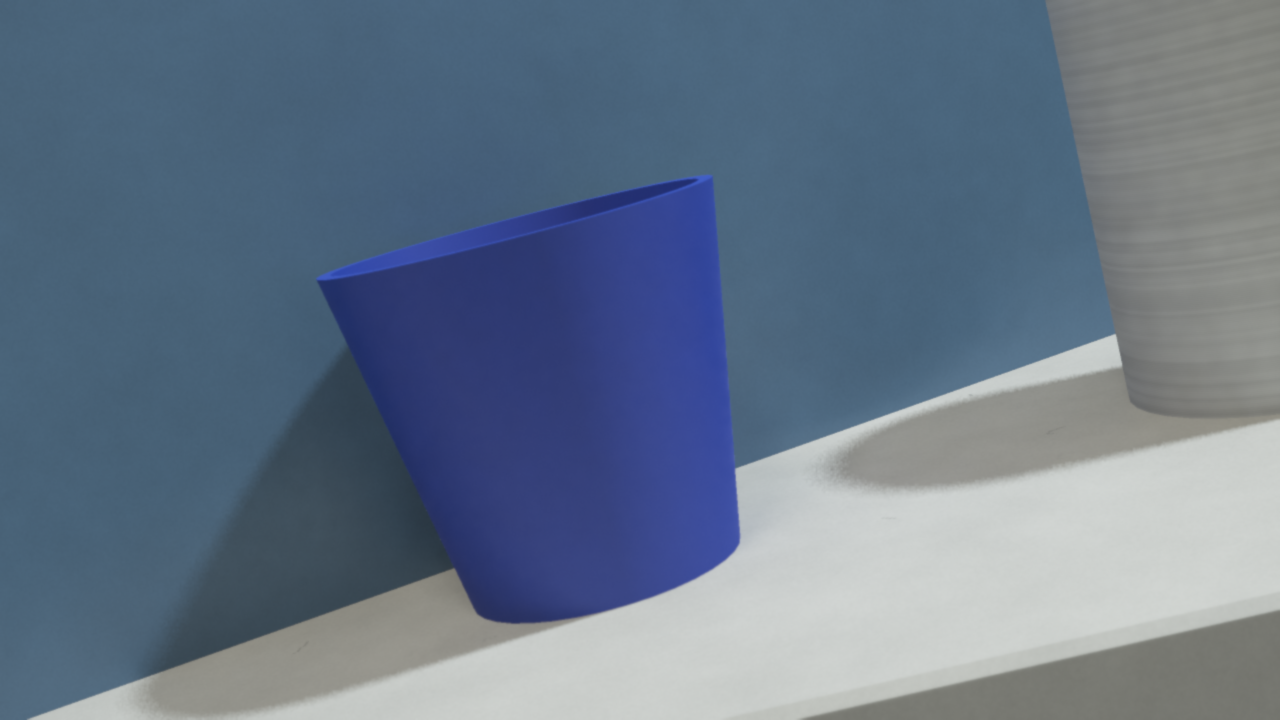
Measured from the camera, the cup at [559, 397] is 0.302 meters away.
The spot at pixel [363, 13] is more remote from the camera than the spot at pixel [490, 540] by 0.050 meters.
The spot at pixel [738, 380] appears at a camera distance of 0.407 meters.
The spot at pixel [305, 535] sits 0.367 meters from the camera.
The scene depth at the spot at pixel [962, 507] is 0.325 meters.
In camera coordinates, the spot at pixel [181, 419] has a depth of 0.355 meters.
